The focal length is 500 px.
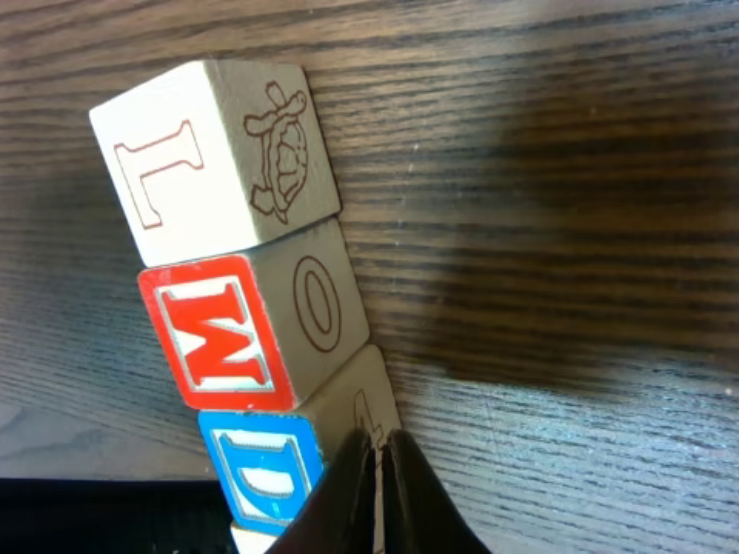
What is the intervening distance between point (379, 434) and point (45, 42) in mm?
132

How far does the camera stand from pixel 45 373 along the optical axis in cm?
18.6

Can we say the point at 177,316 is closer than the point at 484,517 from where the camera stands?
Yes

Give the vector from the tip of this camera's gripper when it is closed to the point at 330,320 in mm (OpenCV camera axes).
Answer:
(-9, -26, 5)

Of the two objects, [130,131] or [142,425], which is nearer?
[130,131]

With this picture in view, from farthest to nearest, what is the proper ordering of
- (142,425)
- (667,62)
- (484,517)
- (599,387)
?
(142,425), (484,517), (599,387), (667,62)

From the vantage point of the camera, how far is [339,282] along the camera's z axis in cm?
10.5

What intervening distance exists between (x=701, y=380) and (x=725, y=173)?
3.6 centimetres

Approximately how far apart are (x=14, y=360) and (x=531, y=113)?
0.207 metres

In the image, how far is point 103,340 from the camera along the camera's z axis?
162 mm

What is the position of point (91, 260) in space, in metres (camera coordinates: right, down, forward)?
(-0.084, -0.005, 0.151)

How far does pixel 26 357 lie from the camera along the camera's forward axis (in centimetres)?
18.8

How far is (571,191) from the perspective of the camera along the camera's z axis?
0.279 feet

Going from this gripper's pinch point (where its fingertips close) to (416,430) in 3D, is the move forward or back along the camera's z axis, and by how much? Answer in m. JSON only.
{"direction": "forward", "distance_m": 0.022}

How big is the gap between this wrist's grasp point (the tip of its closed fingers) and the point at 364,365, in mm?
20

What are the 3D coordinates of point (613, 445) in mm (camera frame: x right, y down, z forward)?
(48, 33, 97)

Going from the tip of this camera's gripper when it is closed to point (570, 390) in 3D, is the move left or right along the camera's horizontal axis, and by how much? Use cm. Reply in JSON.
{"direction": "right", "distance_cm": 3.8}

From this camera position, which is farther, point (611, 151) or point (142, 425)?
point (142, 425)

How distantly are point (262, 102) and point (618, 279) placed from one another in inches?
2.72

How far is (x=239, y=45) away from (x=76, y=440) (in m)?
0.166

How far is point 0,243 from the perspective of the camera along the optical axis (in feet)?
0.560

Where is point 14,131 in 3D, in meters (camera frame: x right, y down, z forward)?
(-0.105, -0.043, 0.148)

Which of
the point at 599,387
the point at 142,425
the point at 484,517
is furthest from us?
the point at 142,425

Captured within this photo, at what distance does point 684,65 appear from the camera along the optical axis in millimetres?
73

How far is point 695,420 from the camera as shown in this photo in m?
0.088

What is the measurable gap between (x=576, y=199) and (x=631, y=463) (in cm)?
5.3

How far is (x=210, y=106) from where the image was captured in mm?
77
